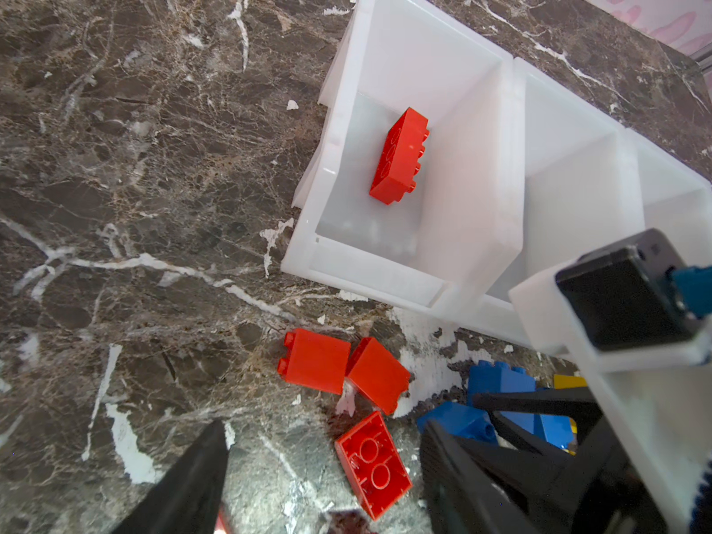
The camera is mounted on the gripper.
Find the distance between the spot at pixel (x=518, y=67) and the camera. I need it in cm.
about 23.1 cm
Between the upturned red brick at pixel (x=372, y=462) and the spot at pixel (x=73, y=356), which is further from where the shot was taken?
the upturned red brick at pixel (x=372, y=462)
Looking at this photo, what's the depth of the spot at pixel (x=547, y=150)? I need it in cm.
about 29.8 cm
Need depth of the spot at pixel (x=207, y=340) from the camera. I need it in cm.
about 17.9 cm
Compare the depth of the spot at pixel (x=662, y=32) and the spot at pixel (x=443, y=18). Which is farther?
the spot at pixel (x=662, y=32)
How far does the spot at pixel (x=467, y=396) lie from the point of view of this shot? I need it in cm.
about 25.4 cm
